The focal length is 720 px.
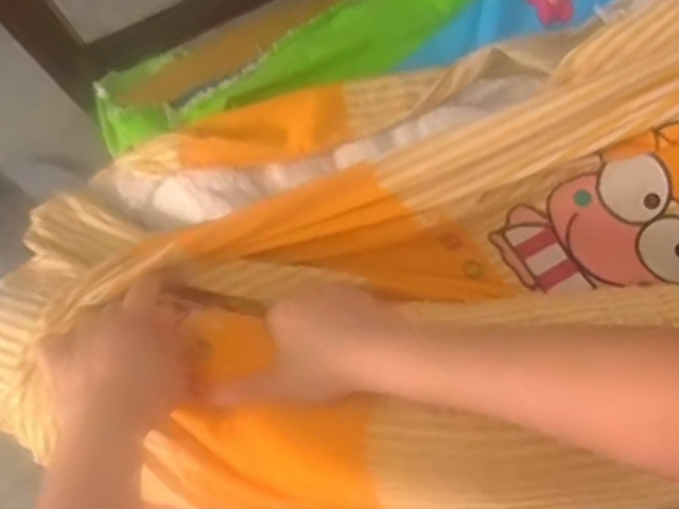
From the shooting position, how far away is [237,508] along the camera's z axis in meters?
0.516

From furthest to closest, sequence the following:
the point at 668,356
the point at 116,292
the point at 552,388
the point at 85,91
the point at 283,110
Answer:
the point at 85,91, the point at 283,110, the point at 116,292, the point at 552,388, the point at 668,356

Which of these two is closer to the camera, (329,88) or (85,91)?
(329,88)

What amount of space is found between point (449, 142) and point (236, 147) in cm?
19.8

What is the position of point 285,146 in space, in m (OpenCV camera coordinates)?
(-0.044, -0.091, 0.650)

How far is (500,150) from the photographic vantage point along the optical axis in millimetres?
560

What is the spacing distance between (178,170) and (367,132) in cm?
16.9

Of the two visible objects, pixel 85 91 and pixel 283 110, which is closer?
pixel 283 110

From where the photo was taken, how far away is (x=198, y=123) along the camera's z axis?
665 mm

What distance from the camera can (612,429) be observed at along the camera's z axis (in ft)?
1.186

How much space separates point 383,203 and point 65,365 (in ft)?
0.837

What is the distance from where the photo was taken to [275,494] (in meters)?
0.496

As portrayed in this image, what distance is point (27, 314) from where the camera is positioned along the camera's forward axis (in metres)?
0.583

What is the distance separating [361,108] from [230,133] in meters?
0.116

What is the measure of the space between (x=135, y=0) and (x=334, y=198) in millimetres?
1142

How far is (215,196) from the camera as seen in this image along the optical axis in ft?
2.133

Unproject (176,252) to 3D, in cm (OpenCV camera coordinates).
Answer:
(-12.0, 0.1, 55.8)

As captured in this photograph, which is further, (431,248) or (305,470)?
(431,248)

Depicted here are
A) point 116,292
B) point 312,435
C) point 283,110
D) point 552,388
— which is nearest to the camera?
point 552,388

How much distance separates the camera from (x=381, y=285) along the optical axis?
58.3 centimetres

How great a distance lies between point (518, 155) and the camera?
560mm

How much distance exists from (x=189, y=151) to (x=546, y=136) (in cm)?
30.6

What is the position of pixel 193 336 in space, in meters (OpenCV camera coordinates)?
(-0.105, 0.062, 0.535)
